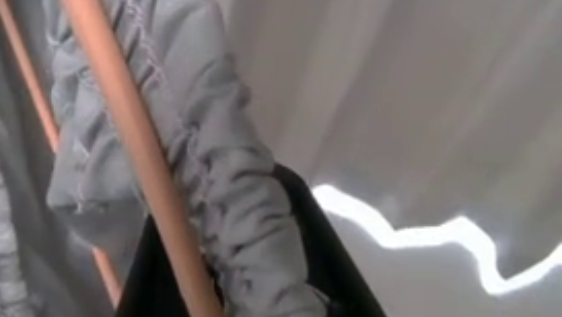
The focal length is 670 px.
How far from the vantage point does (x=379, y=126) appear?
1070mm

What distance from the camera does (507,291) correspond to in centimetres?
128.1

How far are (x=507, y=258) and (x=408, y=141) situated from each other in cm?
35.1

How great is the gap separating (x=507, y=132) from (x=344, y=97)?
0.258 meters

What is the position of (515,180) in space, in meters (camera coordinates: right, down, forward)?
(0.379, 0.038, 1.173)

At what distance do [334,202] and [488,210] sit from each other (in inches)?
10.70

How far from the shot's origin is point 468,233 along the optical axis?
51.31 inches

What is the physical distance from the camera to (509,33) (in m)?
0.910

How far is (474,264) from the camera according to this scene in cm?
129.7

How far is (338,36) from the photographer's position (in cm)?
92.4

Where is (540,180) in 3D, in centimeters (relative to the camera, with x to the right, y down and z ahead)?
(41.0, 3.8, 114.9)

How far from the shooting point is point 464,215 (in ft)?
4.174

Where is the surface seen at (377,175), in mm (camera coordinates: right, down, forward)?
(159, 32, 1184)

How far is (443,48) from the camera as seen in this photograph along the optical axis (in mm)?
935

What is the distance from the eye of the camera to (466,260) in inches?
51.18
